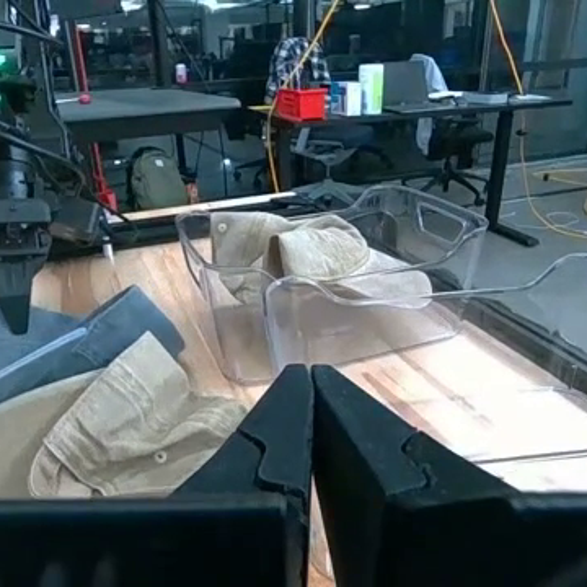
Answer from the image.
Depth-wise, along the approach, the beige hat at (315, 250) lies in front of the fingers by 28.9cm.
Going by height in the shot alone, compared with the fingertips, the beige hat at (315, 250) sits higher.
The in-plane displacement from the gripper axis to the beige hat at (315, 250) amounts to 2.7cm to the right and 5.4cm down.
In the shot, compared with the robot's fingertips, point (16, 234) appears higher.
